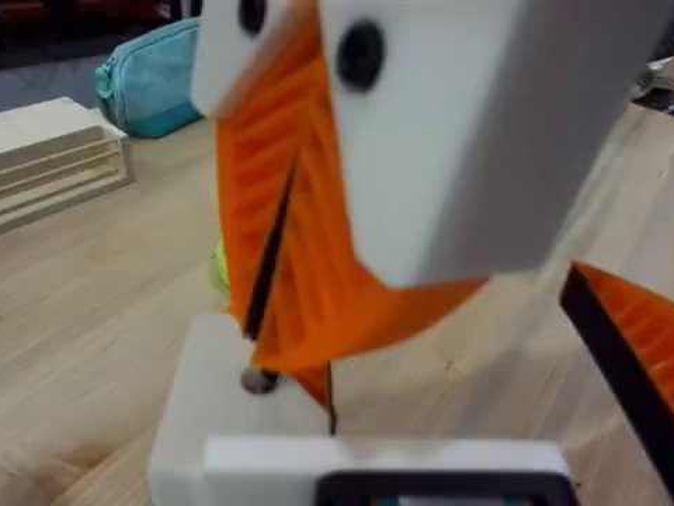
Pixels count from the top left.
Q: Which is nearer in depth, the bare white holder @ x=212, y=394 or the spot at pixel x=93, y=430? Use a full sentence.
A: From the camera's viewpoint, the closer of the bare white holder @ x=212, y=394 and the spot at pixel x=93, y=430 is the bare white holder @ x=212, y=394.
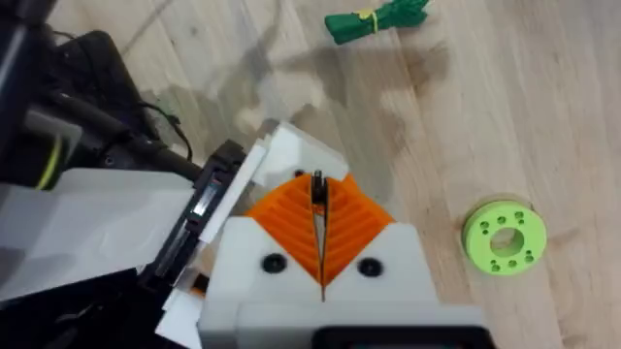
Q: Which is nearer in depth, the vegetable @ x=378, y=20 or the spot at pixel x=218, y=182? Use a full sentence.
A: From the camera's viewpoint, the closer of the vegetable @ x=378, y=20 and the spot at pixel x=218, y=182 is the spot at pixel x=218, y=182.
